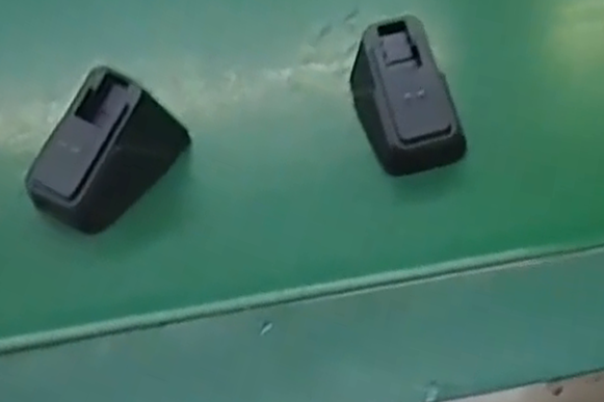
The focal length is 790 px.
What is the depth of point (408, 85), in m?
0.347
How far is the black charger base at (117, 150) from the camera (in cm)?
35.0
